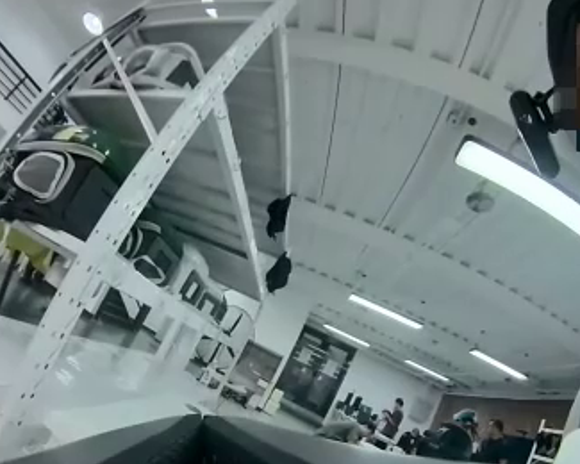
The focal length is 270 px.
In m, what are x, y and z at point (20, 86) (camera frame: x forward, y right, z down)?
(3.714, -5.240, -3.530)

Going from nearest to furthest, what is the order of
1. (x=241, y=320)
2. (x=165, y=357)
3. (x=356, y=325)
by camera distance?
(x=165, y=357), (x=241, y=320), (x=356, y=325)

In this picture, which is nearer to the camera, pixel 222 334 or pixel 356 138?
pixel 222 334

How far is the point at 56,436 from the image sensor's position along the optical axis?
8.44 inches

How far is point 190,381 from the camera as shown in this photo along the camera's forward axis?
1.639 meters

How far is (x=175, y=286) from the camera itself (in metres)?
0.979

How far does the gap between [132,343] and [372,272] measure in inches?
168.46

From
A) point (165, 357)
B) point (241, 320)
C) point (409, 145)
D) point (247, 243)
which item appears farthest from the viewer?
point (241, 320)

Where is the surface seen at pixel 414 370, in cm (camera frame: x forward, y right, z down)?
(558.9, 291.6, 286.6)

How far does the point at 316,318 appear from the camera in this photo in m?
5.659

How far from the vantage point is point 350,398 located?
511.1 centimetres

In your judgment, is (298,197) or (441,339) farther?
(441,339)

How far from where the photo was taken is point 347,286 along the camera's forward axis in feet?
16.630

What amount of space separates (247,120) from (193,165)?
0.437 metres

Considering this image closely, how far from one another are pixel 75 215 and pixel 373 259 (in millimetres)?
3813

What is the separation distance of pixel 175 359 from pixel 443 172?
8.977 feet

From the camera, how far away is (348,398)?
5100 mm

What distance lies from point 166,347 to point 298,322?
3903 millimetres

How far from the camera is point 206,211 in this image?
1106 mm

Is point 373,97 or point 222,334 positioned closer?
point 222,334

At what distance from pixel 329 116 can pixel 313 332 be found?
14.642ft

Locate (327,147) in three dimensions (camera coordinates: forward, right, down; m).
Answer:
(2.562, 0.353, -0.766)

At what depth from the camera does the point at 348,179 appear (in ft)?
9.256
